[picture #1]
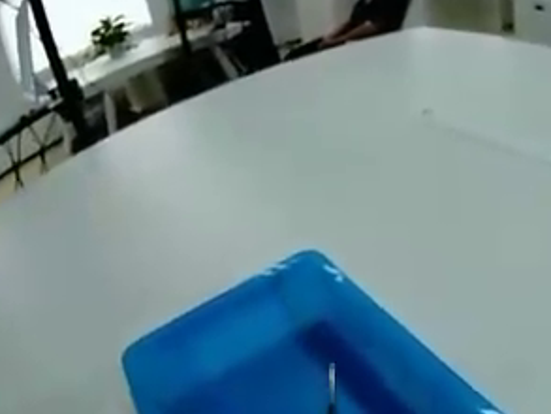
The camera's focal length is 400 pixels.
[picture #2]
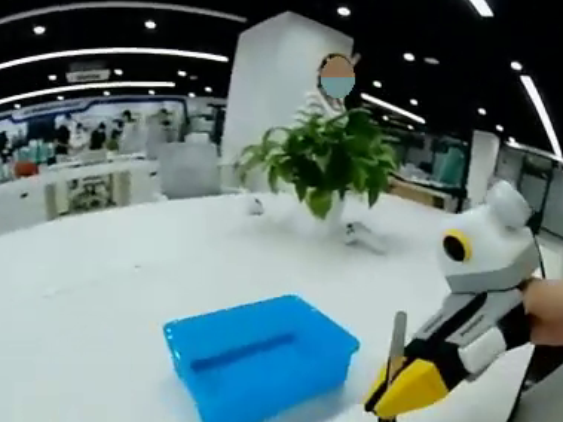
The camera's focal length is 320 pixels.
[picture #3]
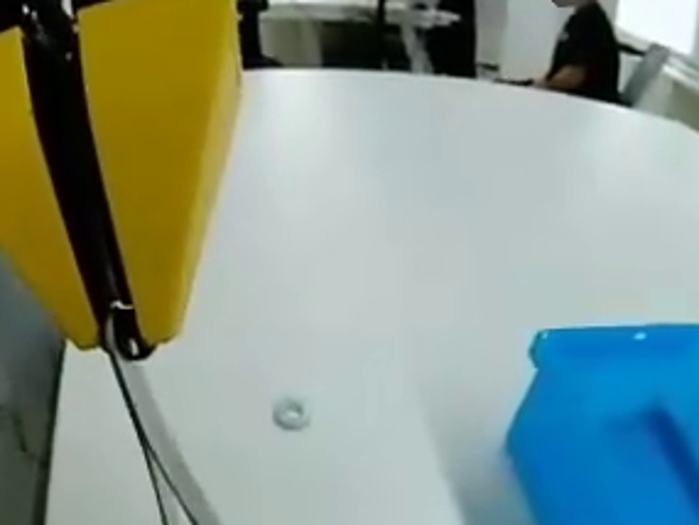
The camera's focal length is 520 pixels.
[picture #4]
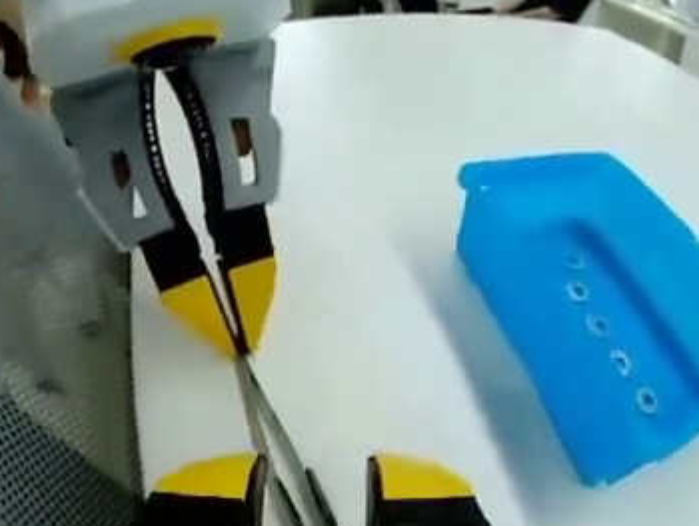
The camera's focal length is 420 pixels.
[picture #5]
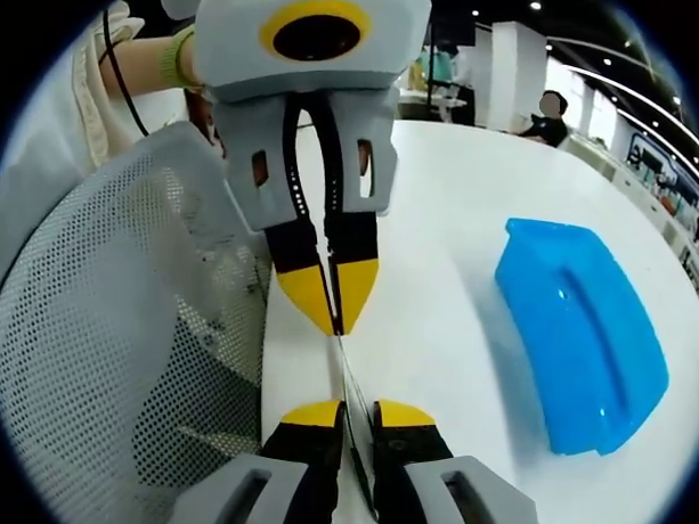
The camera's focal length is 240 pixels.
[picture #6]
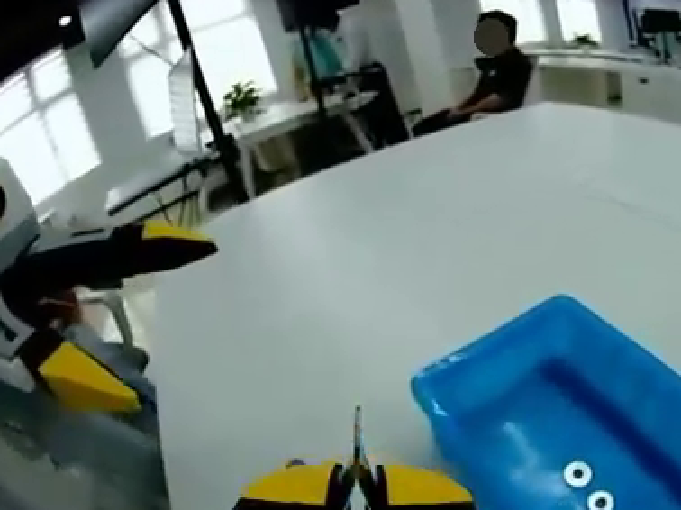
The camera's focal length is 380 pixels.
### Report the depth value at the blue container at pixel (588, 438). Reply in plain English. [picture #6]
Estimated at 6.8 in.

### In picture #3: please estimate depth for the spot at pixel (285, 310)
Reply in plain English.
Maybe 10.2 in.

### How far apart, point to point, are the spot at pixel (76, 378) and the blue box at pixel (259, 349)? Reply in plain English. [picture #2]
That's roughly 8.7 in.

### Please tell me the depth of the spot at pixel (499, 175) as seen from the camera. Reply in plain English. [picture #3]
Looks like 18.0 in.

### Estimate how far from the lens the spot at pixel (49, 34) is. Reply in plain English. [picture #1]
Approximately 31.2 in.

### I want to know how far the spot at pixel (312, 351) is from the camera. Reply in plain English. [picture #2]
Somewhere near 13.2 in.

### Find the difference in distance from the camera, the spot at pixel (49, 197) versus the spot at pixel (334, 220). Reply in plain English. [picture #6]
That's about 106.5 in.

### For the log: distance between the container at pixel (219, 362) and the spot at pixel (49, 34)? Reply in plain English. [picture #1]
Somewhere around 36.8 in.

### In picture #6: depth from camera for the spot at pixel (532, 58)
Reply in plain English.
65.4 in, roughly.

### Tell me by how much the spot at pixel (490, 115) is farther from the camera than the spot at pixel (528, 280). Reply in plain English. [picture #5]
I'd say 112.6 in.

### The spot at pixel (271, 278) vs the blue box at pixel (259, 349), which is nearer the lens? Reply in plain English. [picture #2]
The blue box at pixel (259, 349) is nearer.

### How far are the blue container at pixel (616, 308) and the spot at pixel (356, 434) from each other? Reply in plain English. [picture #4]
That's roughly 6.4 in.

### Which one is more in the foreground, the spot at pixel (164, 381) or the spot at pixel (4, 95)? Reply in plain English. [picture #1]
The spot at pixel (164, 381) is nearer the lens.

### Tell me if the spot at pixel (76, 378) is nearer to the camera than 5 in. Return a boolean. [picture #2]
false

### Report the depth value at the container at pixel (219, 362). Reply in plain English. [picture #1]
It's about 8.4 in away.

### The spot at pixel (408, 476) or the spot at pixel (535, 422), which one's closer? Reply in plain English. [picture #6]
Looks like the spot at pixel (408, 476).

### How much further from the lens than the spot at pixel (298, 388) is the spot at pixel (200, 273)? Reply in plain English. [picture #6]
The spot at pixel (200, 273) is 9.4 in farther back.

